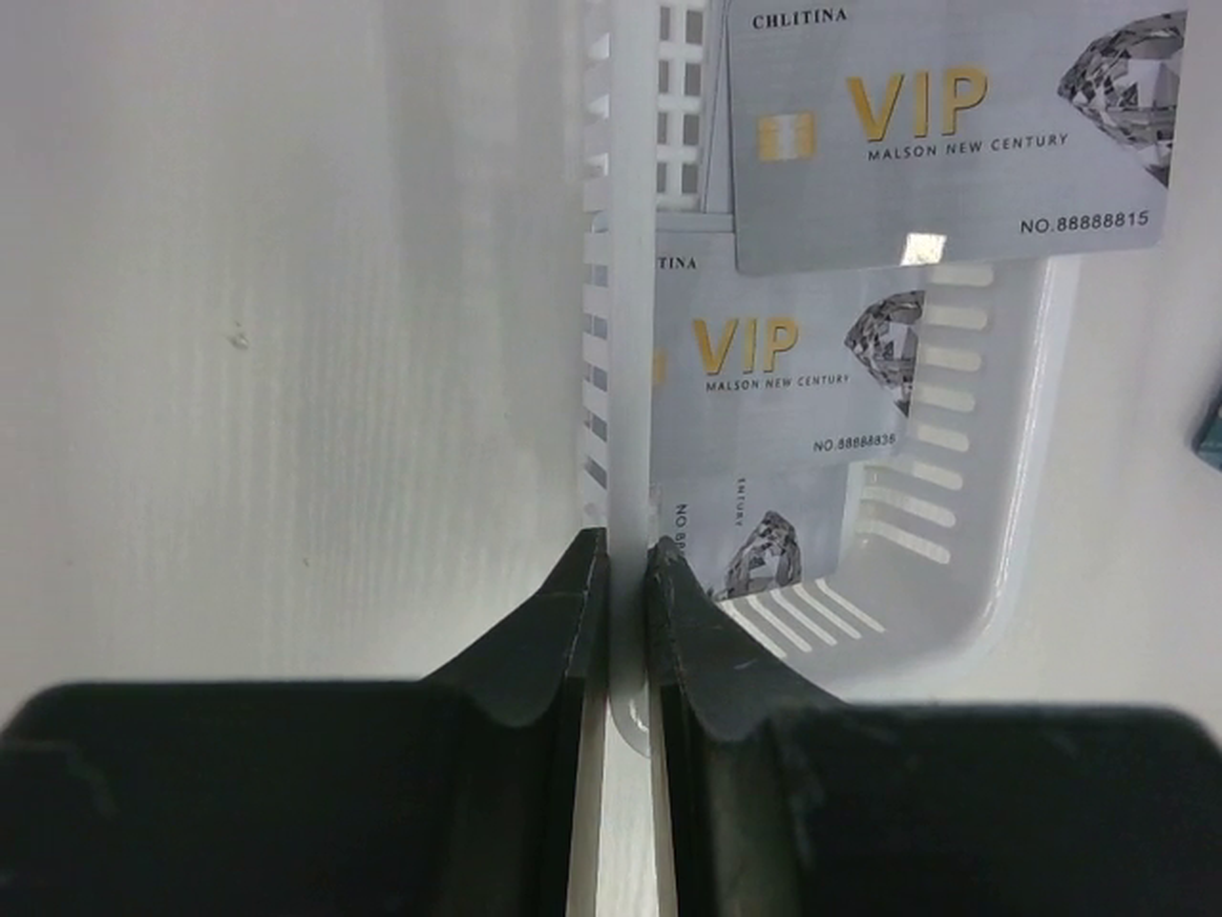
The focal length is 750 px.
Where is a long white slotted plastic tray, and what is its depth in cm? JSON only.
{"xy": [923, 591], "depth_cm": 18.2}
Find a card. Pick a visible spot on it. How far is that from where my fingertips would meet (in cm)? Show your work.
Where the fingertips would meet: pixel (625, 556), depth ≈ 14.9 cm
Card: pixel (909, 132), depth ≈ 14.5 cm
Ahead = object depth − fingertip depth = 14.5 − 14.9 = -0.4 cm
Right of the fingertips ≈ 5.6 cm
Down from the fingertips ≈ -8.3 cm
Total distance = √(ahead² + right² + down²) = √((-0.4)² + 5.6² + (-8.3)²) = 10.0 cm
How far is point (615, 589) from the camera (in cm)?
12.5
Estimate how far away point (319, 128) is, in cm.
15.9
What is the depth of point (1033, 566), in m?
0.23
